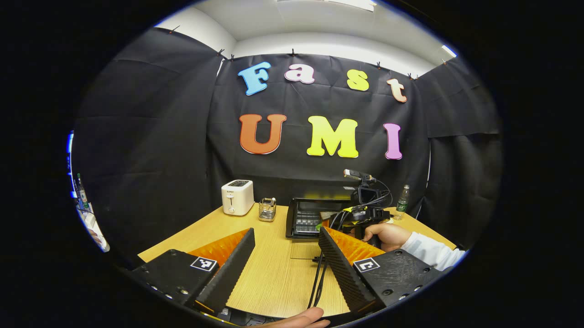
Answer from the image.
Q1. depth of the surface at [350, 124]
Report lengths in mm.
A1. 847 millimetres

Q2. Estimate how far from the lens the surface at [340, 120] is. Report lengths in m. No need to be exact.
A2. 0.86 metres

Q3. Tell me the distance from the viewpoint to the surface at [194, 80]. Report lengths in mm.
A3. 623 millimetres

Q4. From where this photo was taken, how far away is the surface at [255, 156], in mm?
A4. 860 millimetres

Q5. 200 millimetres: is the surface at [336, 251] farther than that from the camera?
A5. no

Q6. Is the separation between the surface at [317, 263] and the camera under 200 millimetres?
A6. no

